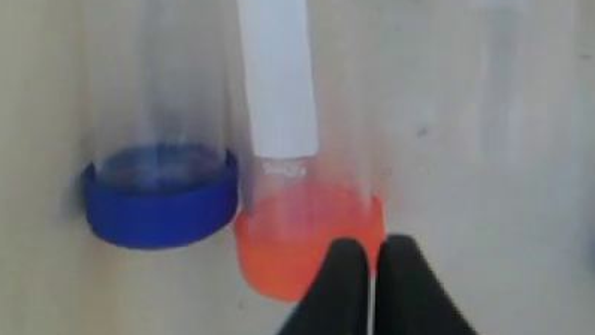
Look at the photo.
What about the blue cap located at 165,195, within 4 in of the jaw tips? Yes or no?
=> Yes.
